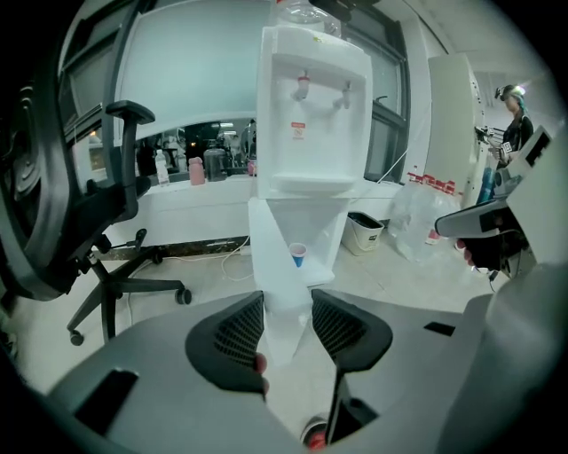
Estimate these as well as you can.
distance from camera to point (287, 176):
29.4 centimeters
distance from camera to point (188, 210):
55.5 centimeters
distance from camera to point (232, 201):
59.9 centimeters
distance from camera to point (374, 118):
92.6 centimeters
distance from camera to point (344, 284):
54.3 centimeters
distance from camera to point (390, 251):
73.9 centimeters
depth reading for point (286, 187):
30.4 centimeters
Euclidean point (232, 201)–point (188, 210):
21.8 centimeters
